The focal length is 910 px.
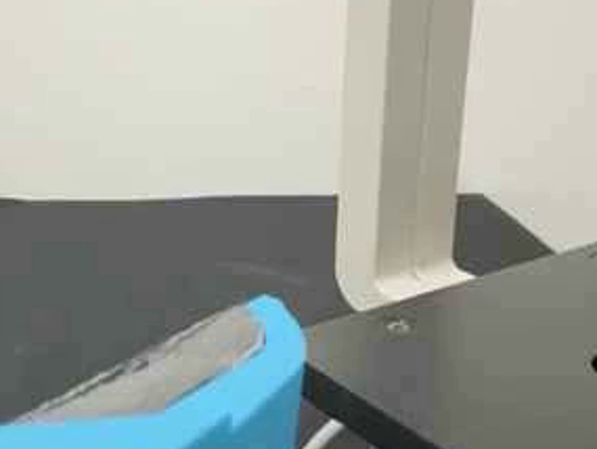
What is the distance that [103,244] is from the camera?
1.037m

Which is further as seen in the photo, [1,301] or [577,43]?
[577,43]

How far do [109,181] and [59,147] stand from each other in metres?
0.083

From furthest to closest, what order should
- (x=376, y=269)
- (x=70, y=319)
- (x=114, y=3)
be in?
(x=114, y=3)
(x=70, y=319)
(x=376, y=269)

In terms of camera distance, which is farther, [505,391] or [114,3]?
[114,3]

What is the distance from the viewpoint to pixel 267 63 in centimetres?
119.1

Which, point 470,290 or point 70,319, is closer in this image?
point 470,290

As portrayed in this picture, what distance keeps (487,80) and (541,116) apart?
0.082 meters

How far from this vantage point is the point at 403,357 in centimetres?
27.5

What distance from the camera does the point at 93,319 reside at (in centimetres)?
82.6

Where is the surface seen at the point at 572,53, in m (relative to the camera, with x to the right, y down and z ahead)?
(0.320, -0.204, 1.155)

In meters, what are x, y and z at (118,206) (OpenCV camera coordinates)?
(-0.238, -0.024, 1.188)

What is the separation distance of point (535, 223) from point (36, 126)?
2.188ft

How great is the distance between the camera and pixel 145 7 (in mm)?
1144

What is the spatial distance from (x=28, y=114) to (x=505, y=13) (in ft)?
2.014

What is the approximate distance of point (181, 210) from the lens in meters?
1.175

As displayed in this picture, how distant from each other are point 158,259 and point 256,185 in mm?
296

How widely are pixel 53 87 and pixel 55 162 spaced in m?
0.108

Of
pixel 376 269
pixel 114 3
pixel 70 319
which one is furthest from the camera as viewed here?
pixel 114 3

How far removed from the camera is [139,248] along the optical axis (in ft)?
3.363

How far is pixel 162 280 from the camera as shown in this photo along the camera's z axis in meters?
0.933

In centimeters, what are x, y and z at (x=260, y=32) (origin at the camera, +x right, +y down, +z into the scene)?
(-4.8, -24.6, 117.2)

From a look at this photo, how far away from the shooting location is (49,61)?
3.815ft
